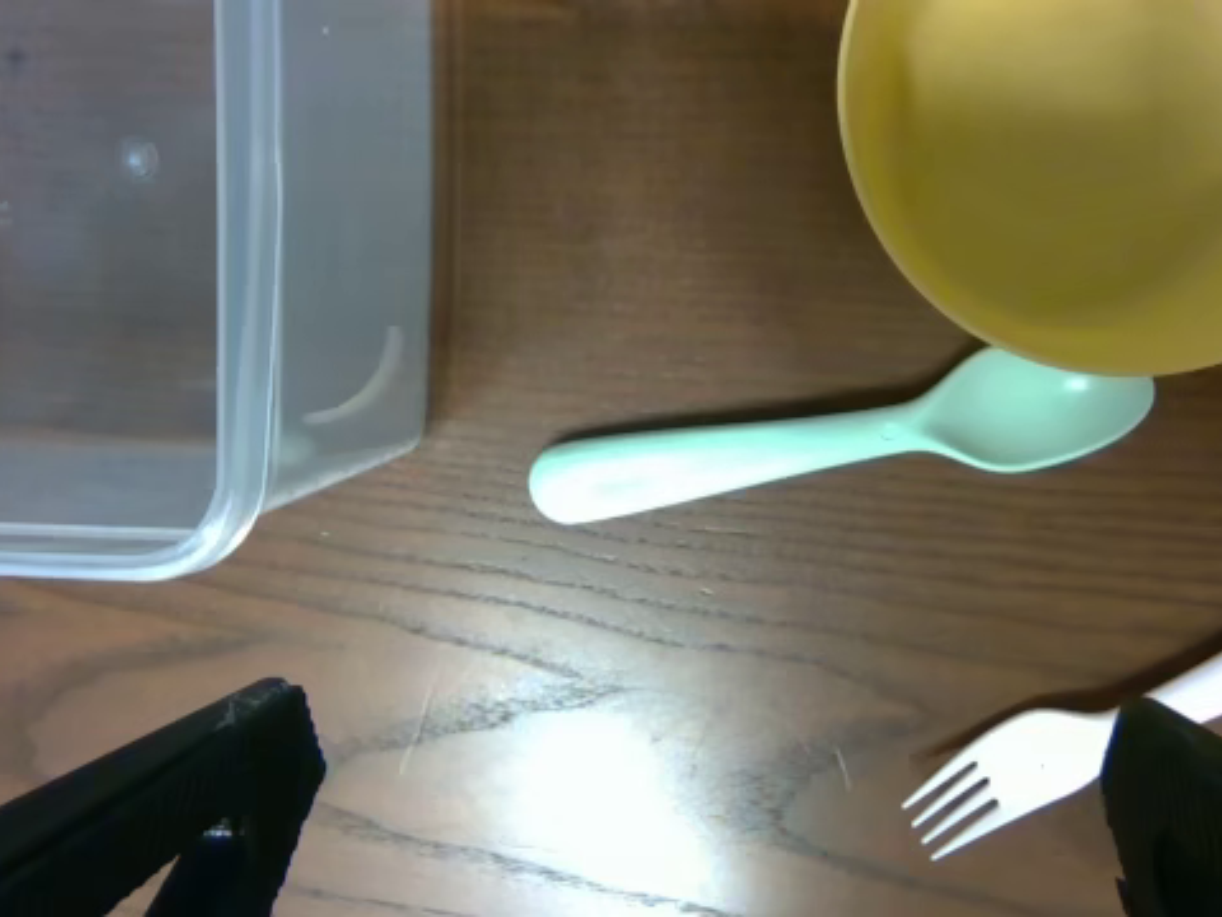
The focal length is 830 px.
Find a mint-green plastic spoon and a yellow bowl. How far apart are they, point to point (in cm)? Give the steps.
Mint-green plastic spoon: at (1014, 416), depth ~ 20.8 cm
Yellow bowl: at (1144, 166), depth ~ 20.5 cm
Offset across the image ~ 7.0 cm
Depth offset = 20.8 - 20.5 = 0.3 cm
Total distance = sqrt(offset across the image**2 + depth offset**2) = sqrt(7.0**2 + 0.3**2) = 7.0 cm
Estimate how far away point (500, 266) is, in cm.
22.5
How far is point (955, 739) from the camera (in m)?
0.227
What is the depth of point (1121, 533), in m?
0.217
